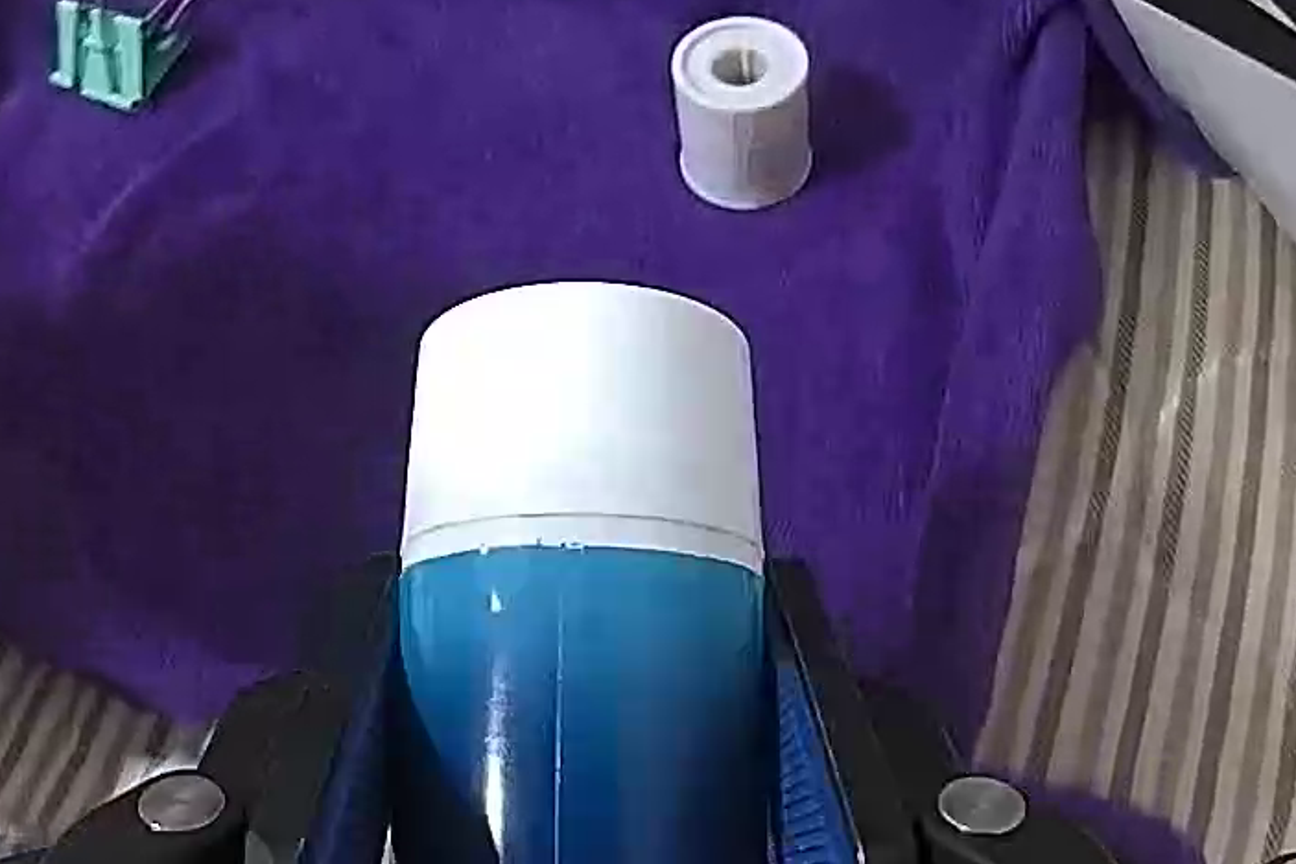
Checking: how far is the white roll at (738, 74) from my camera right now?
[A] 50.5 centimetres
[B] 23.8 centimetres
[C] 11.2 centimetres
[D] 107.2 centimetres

[B] 23.8 centimetres

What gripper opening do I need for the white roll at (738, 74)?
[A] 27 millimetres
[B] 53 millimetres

[A] 27 millimetres

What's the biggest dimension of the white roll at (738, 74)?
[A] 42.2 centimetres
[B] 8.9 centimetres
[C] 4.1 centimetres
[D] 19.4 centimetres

[C] 4.1 centimetres

